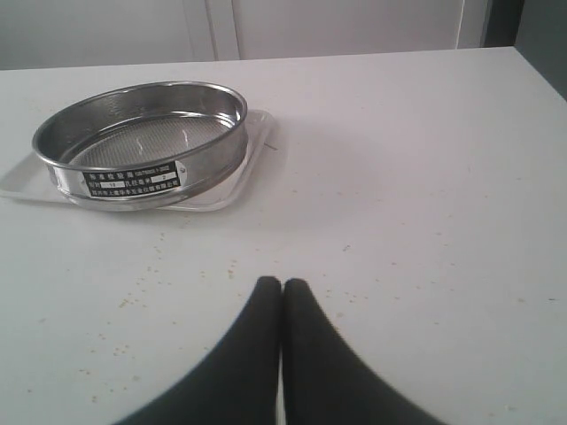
Q: does the camera sit more than 30 cm from the spot at pixel (235, 94)
A: Yes
Q: Tell me by how much the spot at pixel (531, 75) is farther from the camera than the spot at pixel (236, 192). Give it in centimetres.
A: 16.0
Q: need distance the spot at pixel (319, 367) to the spot at pixel (531, 75)
Give it in centimetres.
A: 61.4
Q: Which object has the greater depth, the spot at pixel (319, 367) or the spot at pixel (192, 232)?
A: spot at pixel (192, 232)
Q: Between the spot at pixel (236, 192) and the spot at pixel (192, 232), how far is it? Give it in centimetres.
A: 5.7
Q: Determine whether the spot at pixel (195, 154) is positioned farther from the camera than the spot at pixel (319, 87).
A: No
Q: Work out how far the spot at pixel (319, 87) is from the spot at pixel (195, 154). Give it in centimetres.
A: 28.2
